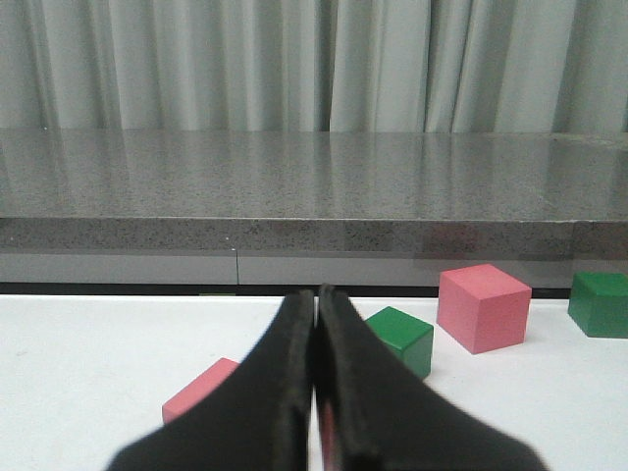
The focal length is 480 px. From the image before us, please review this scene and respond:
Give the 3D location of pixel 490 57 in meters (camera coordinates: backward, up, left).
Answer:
(-1.106, 0.357, -0.400)

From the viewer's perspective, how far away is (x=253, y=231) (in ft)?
1.80

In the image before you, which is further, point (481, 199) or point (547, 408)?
point (481, 199)

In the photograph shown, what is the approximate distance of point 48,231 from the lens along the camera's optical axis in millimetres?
553

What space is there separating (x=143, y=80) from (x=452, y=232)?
898mm

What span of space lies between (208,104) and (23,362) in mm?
816

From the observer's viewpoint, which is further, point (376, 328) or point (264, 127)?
point (264, 127)

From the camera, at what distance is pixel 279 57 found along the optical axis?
3.742 ft

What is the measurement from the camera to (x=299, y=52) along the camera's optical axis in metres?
1.11

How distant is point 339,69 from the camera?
1.10m

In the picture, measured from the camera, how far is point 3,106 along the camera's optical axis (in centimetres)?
115.4

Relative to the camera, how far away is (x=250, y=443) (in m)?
0.06

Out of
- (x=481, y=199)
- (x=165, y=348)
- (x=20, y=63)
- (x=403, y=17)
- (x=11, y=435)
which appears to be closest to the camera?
(x=11, y=435)

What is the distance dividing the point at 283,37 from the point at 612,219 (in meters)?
0.83

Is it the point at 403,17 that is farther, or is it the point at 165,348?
the point at 403,17

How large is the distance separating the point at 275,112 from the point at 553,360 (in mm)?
877

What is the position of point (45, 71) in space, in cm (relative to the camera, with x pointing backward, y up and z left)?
(-115.9, 34.0, 64.3)

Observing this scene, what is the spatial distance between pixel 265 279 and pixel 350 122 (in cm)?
66.5

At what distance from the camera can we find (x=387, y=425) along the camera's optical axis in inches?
2.47

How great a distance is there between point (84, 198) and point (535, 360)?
0.55 meters

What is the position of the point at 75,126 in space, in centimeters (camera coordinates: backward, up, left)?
(-117.7, 21.3, 58.2)

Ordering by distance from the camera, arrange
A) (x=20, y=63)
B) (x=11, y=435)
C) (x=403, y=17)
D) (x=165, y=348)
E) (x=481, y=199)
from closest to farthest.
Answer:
(x=11, y=435) < (x=165, y=348) < (x=481, y=199) < (x=403, y=17) < (x=20, y=63)

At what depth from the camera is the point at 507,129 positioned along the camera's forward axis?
115.7cm
